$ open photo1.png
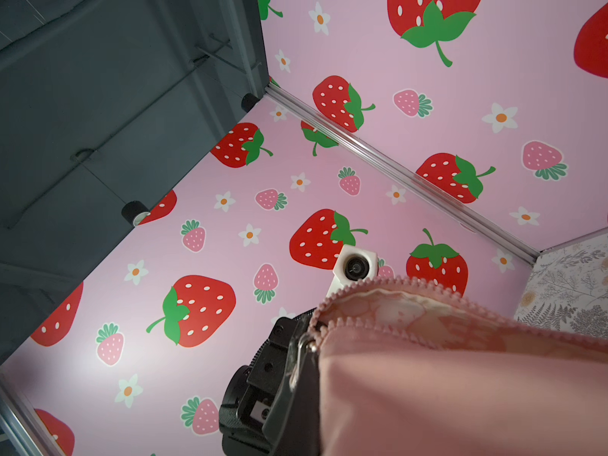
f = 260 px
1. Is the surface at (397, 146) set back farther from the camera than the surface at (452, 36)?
Yes
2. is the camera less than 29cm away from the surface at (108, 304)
No
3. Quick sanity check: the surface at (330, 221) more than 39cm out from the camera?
Yes
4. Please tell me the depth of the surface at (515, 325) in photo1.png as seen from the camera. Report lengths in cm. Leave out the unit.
9.9
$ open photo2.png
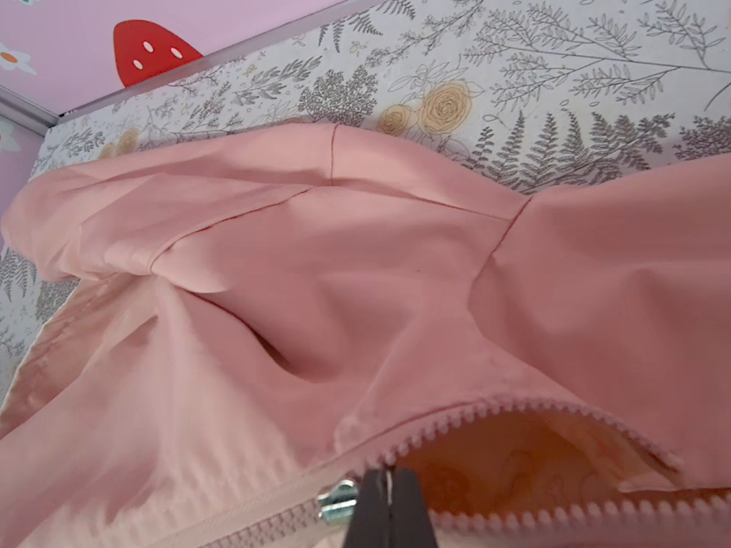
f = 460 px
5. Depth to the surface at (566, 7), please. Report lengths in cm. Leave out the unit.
27.9
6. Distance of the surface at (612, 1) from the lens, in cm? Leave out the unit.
26.3
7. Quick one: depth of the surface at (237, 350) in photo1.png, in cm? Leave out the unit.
64.3
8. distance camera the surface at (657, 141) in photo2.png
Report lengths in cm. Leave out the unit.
23.0
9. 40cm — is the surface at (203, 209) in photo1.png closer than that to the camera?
No
